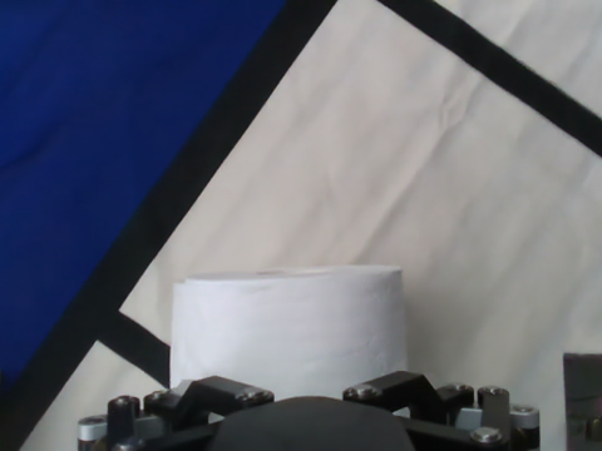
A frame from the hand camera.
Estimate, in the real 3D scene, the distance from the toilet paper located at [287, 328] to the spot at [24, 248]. Close to 0.190 metres.
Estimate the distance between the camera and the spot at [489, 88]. 0.349 metres from the camera.
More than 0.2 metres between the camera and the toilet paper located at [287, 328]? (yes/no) yes
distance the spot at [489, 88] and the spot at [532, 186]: Close to 0.066 metres.
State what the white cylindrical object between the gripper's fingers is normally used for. Wiping and personal hygiene
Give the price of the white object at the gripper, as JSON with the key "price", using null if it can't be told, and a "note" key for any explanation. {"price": null, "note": "The price can't be told from the photo."}
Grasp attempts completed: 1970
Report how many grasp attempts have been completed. 1970 grasp attempts
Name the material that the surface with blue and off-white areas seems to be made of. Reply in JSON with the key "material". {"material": "fabric"}
